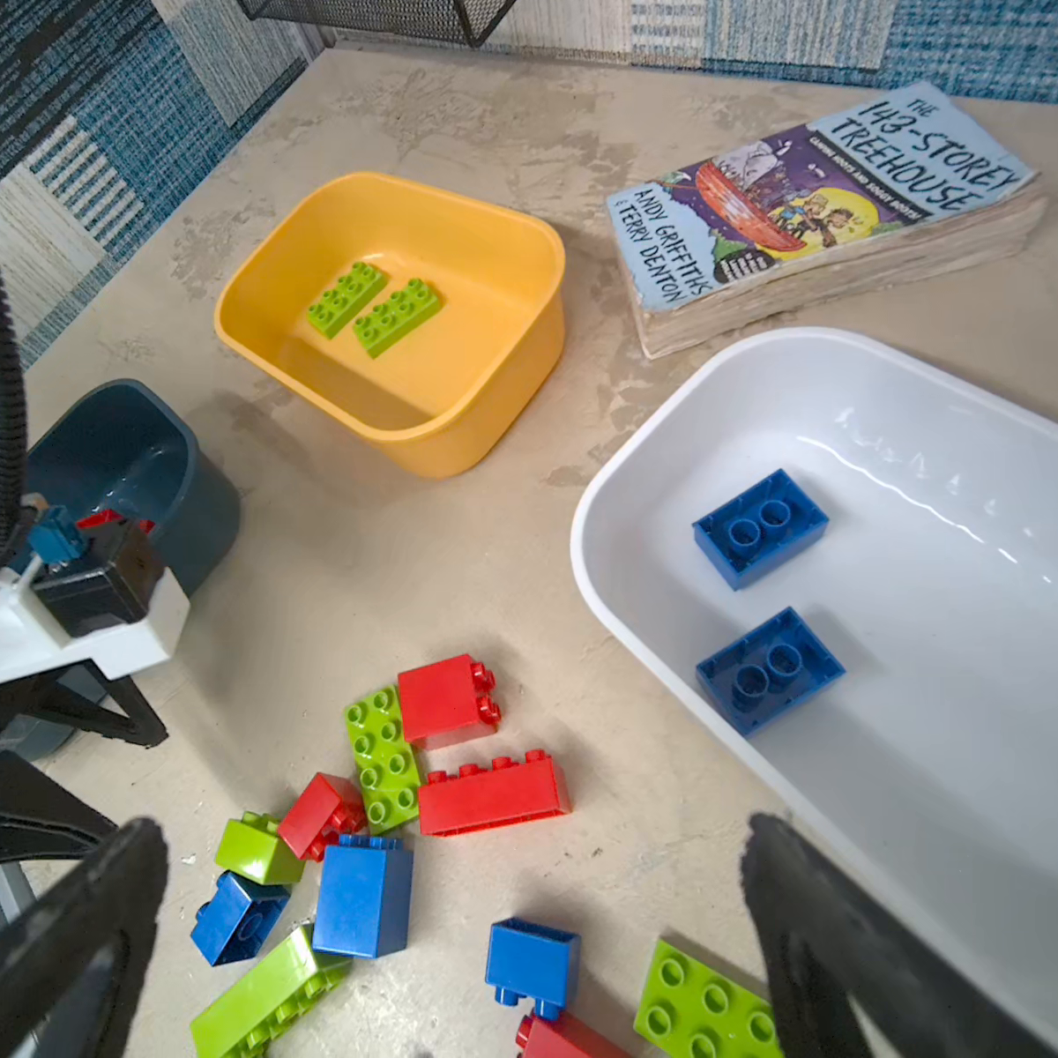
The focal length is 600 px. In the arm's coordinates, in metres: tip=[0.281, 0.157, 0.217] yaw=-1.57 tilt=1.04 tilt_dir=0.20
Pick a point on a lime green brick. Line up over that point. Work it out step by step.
Lime green brick: pixel (703, 1016)
Where the gripper would land: (604, 894)
Error right in the image ≈ 0.034 m
Error up in the image ≈ -0.038 m
Image right, in the arm's axes = (cos(yaw), sin(yaw)) = (cos(-1.57), sin(-1.57)) = (0.001, -1.000)
Image up, in the arm's axes = (-sin(yaw), cos(yaw)) = (1.000, 0.001)
Move = error right × image right + error up × image up = 0.034 × (0.001, -1.000) + (-0.038) × (1.000, 0.001) = (-0.038, -0.034) m
New position = tip + move = (0.281, 0.157) + (-0.038, -0.034) = (0.243, 0.123) m
Length of the move = √((-0.038)² + (-0.034)²) = 0.051 m
Lined up before the move (within 0.02 m)? 0.051 ≥ 0.02, so no
